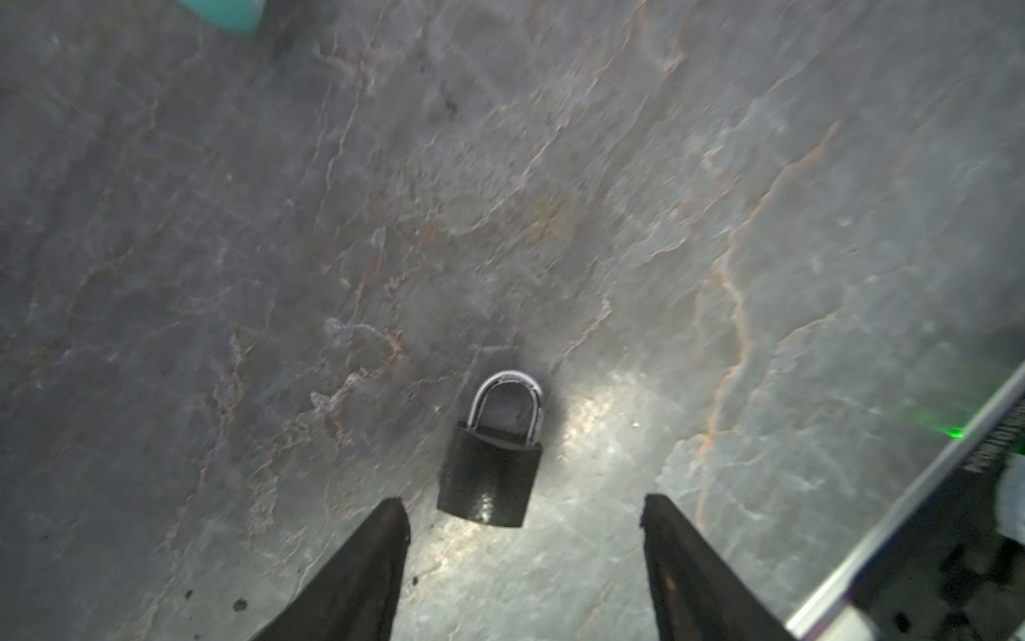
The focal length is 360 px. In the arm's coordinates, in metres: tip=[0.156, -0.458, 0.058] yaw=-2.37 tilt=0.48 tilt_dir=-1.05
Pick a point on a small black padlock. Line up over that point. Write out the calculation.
Small black padlock: at (491, 477)
Where the gripper would land: (504, 474)
Error right in the picture: about -0.004 m
Error up in the picture: about -0.001 m
Picture right, in the arm's axes = (cos(yaw), sin(yaw)) = (cos(-2.37), sin(-2.37)) = (-0.717, -0.697)
Picture up, in the arm's axes = (-sin(yaw), cos(yaw)) = (0.697, -0.717)
Move = error right * picture right + error up * picture up = -0.004 * (-0.717, -0.697) + (-0.001) * (0.697, -0.717) = (0.002, 0.004) m
Goal = tip + move = (0.156, -0.458) + (0.002, 0.004) = (0.158, -0.454) m
Distance to move = sqrt(0.002^2 + 0.004^2) = 0.004 m
Lined up before moving (within 0.02 m)? 0.004 < 0.02, so yes
